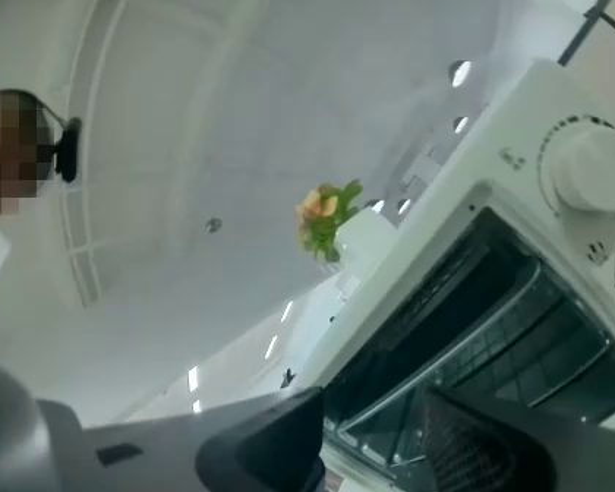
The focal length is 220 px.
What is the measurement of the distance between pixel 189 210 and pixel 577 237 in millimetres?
3346

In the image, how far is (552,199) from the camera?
0.187ft

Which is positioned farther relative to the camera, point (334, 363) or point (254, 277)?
point (254, 277)

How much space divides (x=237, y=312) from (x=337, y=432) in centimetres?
302.4

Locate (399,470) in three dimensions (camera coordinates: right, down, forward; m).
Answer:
(0.105, 0.313, 0.195)

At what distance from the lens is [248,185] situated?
10.911 ft

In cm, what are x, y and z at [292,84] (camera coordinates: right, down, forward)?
(-30.0, -207.8, 266.6)

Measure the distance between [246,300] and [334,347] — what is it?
3.274 m

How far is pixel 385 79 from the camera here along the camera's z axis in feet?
10.819

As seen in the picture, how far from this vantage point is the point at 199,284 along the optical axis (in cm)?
302.4

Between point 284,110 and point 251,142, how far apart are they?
616 millimetres

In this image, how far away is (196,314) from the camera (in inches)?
106.79

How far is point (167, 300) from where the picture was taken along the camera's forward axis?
2639 mm

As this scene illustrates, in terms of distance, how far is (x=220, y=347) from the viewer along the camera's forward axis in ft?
8.386

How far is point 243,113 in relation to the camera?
8.530 ft

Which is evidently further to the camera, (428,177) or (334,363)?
(428,177)

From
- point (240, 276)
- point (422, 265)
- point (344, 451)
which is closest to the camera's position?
point (422, 265)

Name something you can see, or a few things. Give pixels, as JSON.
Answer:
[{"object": "wire rack", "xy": [539, 331]}]
